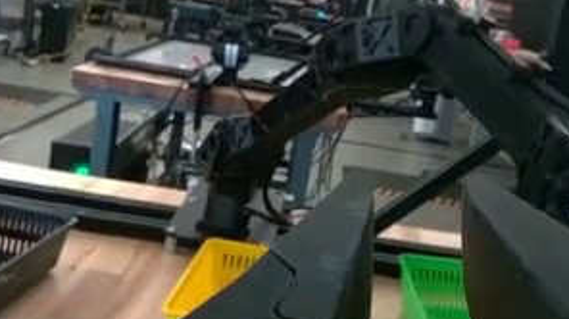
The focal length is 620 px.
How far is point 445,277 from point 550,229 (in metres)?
0.631

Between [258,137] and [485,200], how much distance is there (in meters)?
0.614

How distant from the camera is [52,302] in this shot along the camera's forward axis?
618 millimetres

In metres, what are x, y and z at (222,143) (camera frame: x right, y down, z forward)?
(-0.071, -0.021, 0.751)

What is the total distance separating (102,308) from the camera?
0.617 meters

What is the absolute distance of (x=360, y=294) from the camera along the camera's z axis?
0.244 feet

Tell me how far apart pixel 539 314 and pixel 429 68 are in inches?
17.04

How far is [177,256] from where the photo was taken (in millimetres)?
741

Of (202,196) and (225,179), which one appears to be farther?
(202,196)

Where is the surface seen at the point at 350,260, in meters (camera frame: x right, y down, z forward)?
(0.008, 0.011, 0.072)

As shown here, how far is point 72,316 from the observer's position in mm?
601

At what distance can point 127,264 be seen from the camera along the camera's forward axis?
707 mm

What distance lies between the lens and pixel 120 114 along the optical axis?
1854mm

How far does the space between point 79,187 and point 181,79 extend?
97.0cm

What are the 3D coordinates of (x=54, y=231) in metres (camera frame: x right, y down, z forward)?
(-0.219, 0.068, 0.645)

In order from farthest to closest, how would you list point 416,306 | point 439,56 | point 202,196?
1. point 202,196
2. point 416,306
3. point 439,56

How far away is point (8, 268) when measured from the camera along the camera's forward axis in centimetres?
57.5

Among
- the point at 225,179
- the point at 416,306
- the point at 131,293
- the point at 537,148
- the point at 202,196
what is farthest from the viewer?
the point at 202,196

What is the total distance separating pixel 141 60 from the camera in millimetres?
1984

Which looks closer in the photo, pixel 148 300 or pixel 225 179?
pixel 148 300

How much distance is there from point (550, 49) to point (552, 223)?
661mm

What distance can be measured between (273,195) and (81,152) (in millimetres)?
1526
